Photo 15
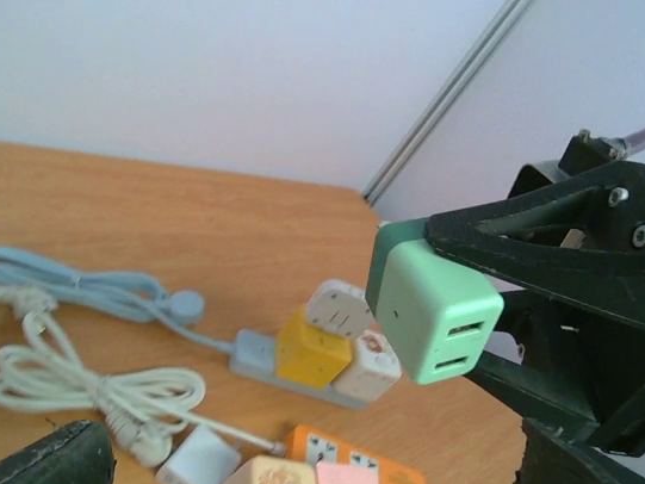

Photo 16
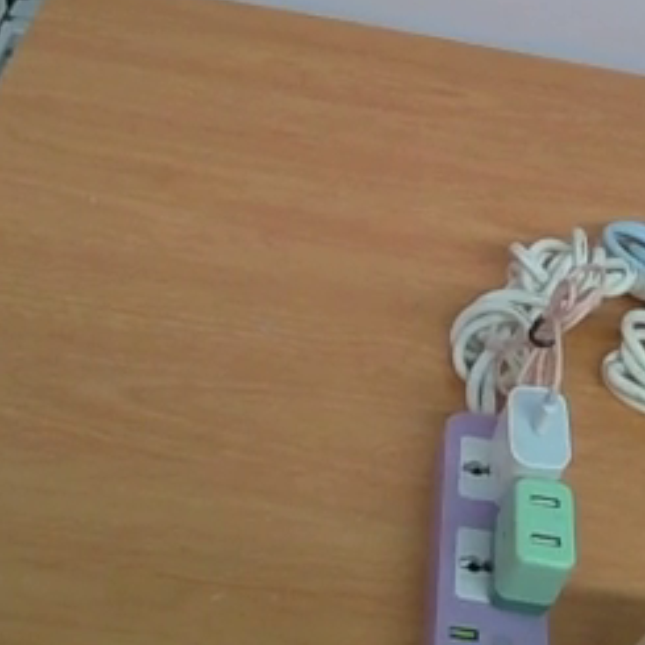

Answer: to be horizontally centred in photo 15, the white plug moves right.
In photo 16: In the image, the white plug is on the right.
